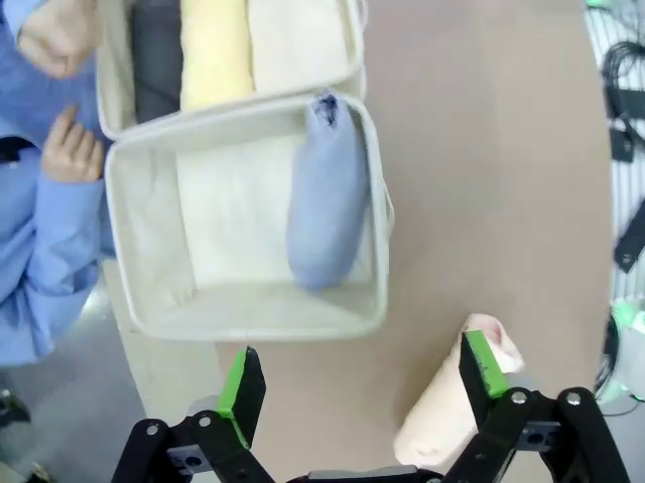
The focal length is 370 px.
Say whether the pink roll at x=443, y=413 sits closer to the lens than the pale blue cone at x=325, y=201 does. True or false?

False.

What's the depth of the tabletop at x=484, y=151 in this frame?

40.8 cm.

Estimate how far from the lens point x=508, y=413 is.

8.5 cm.

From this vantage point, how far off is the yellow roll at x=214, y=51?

35.8 cm.

